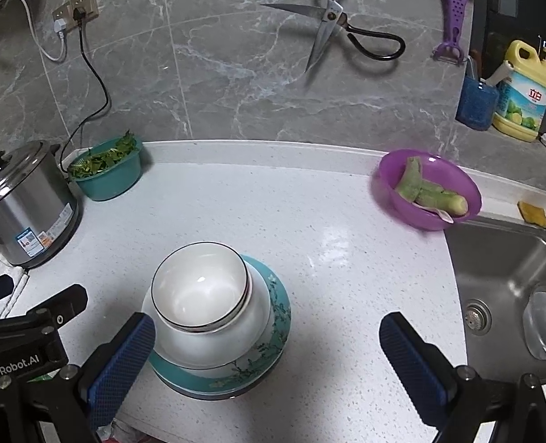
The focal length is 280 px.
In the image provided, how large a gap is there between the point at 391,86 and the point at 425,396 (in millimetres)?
527

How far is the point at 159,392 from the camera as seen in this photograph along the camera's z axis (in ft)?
0.92

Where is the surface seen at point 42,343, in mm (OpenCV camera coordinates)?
(-101, 52, 78)

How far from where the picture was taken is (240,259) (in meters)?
0.30

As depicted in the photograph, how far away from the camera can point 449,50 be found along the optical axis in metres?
0.35

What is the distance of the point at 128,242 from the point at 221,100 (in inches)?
13.79

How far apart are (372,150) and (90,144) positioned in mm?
789

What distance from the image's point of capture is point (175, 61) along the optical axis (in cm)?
48.2

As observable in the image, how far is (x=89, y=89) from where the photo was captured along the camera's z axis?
1.780 feet

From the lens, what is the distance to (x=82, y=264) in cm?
43.5

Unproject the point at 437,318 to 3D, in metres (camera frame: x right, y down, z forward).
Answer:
(0.245, 0.140, 0.335)

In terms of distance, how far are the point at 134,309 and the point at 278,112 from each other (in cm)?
46.0

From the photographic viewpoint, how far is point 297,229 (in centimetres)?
47.5

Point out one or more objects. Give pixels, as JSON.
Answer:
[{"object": "sink", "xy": [533, 296]}]

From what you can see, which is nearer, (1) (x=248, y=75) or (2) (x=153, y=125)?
(1) (x=248, y=75)

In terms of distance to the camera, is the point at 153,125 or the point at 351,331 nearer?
the point at 351,331

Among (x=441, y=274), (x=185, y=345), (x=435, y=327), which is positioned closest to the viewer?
(x=185, y=345)

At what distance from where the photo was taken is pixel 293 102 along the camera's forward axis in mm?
516
